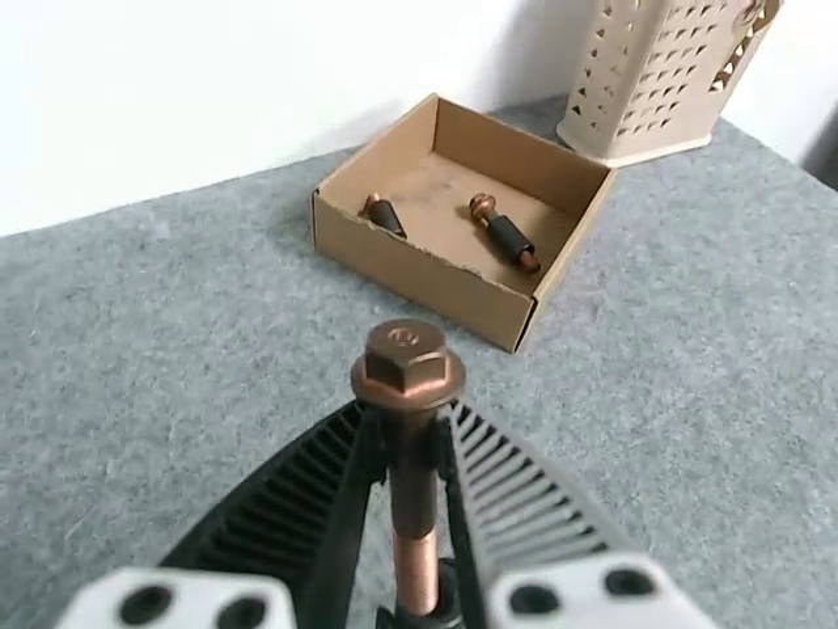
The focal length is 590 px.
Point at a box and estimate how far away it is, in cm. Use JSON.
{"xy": [419, 270], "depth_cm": 35.3}
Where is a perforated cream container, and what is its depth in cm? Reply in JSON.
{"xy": [661, 72], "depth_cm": 45.3}
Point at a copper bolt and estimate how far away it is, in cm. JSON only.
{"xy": [407, 370], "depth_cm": 10.8}
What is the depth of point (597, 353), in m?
0.37
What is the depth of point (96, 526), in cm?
26.5
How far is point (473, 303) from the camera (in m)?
0.35
